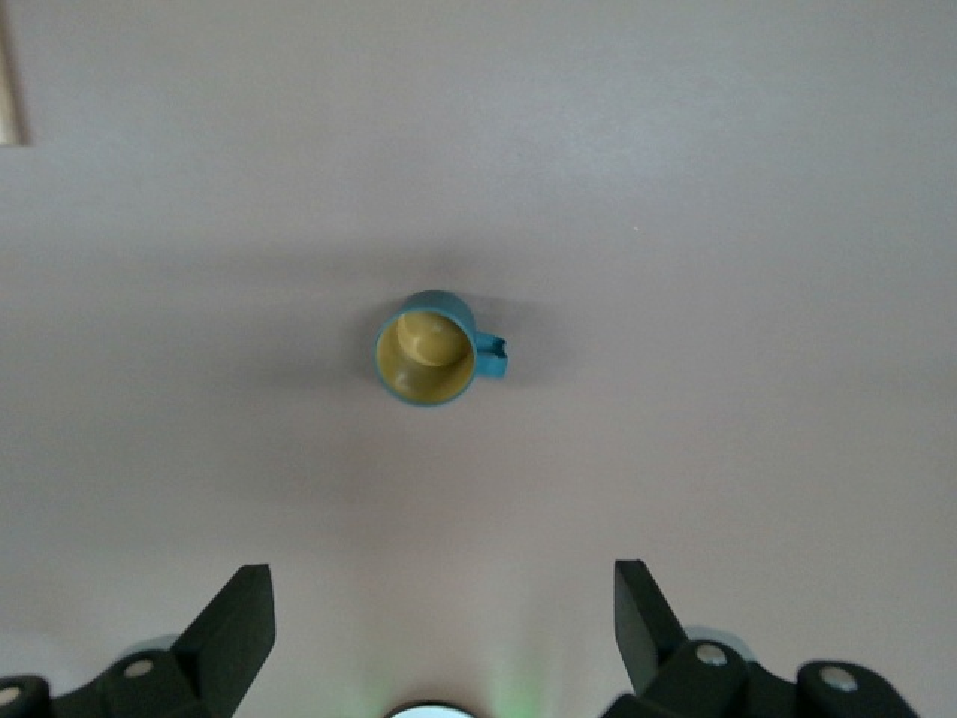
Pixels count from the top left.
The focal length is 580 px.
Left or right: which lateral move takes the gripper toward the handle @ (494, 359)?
Right.
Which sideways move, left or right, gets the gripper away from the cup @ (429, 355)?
Right.
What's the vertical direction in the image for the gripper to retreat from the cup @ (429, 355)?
Down.
